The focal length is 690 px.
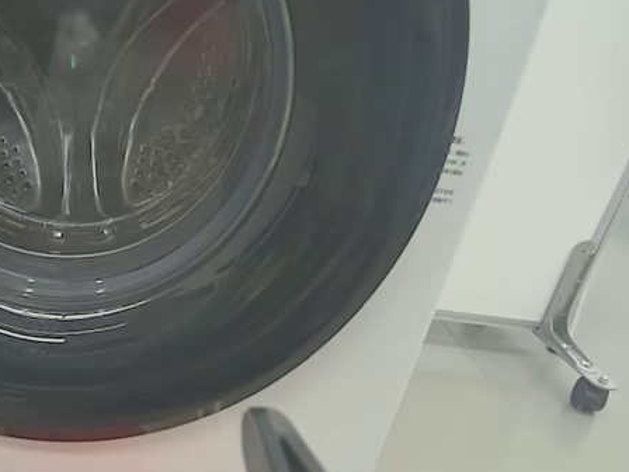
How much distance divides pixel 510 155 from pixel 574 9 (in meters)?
0.214

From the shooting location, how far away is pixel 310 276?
1.625 feet

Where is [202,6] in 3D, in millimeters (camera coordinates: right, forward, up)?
(-75, 483, 153)

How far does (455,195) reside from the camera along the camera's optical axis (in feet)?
1.779

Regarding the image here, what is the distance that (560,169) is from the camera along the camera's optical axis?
1264 millimetres

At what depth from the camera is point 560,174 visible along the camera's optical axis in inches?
49.90

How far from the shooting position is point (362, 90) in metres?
0.477

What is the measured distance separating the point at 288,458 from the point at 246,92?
16.53 inches

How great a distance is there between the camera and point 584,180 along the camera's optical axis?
1.279m

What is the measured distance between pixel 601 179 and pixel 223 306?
3.099 ft

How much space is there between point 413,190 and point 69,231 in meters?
0.244

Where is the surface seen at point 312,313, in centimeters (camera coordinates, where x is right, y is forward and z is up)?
(-0.1, 49.6, -5.4)

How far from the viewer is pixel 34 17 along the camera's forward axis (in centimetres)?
47.2

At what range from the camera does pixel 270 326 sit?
0.495 metres

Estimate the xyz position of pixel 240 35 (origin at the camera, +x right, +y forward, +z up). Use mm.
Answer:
(-50, 484, 132)

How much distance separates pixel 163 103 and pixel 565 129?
0.876m

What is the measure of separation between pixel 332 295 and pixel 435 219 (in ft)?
0.326

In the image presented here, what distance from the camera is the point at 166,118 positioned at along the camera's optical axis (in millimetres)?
508
